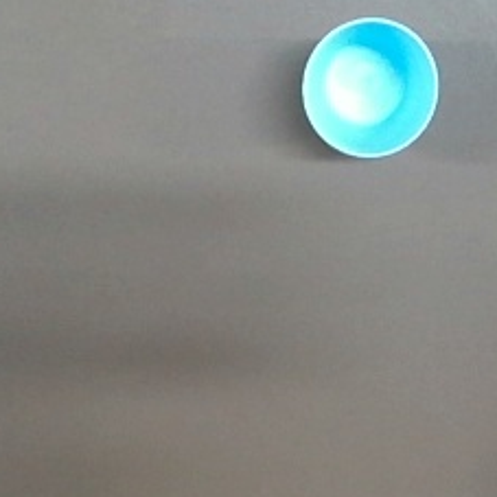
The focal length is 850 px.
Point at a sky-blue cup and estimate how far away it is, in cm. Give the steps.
Position in the image: (371, 73)
Edges: (370, 18), (370, 156)
Span in pixels = 156 − 18 = 138 px
Real span ≈ 8.3 cm
Distance = focal length × real span / span in pixels = 850 × 8.3 / 138 = 51.1 cm
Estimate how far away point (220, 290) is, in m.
0.598
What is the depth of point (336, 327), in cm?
60.4
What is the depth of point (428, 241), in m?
0.583
